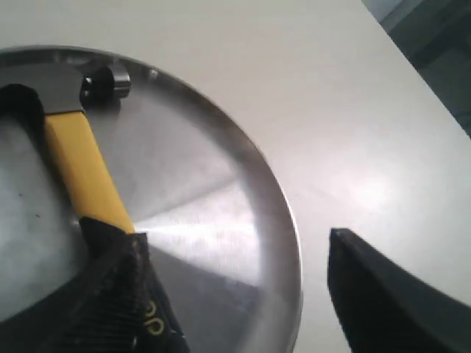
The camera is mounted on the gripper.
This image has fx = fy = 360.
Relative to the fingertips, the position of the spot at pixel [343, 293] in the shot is lower.
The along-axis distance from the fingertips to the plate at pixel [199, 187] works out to 129 mm.
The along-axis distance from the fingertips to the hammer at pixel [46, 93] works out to 108 mm.
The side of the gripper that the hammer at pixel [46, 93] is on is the left.
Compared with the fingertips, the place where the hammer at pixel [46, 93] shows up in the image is higher.
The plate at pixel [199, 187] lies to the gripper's left.
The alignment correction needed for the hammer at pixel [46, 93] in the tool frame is 109 mm to the left and 34 mm up.
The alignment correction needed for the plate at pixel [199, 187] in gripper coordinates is 26 mm to the left and 35 mm down.
